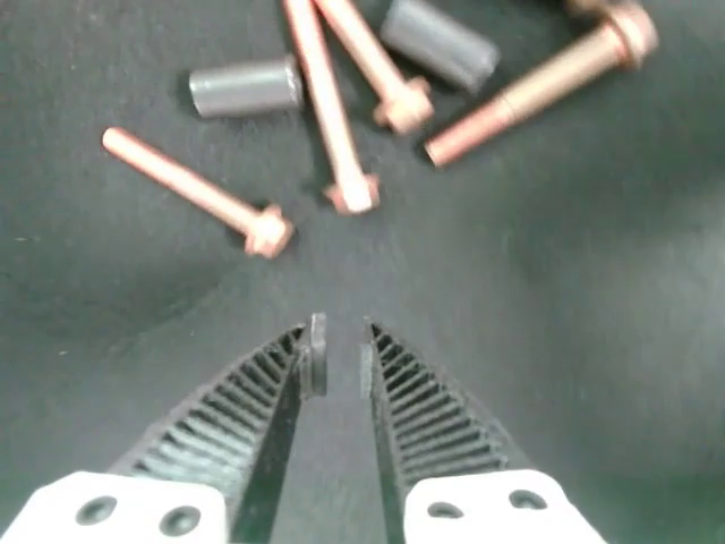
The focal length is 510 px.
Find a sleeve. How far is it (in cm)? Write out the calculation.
Position in the image: (244, 86)
Edges: (192, 98), (300, 80)
Apparent size = sqrt((300 - 192)**2 + (98 - 80)**2) = 109 px
Real size ~ 3.6 cm
Depth = focal length * real size / apparent size = 510 * 3.6 / 109 = 16.8 cm
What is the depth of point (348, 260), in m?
0.188
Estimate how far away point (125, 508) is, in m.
0.072
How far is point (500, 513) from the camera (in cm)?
7.4
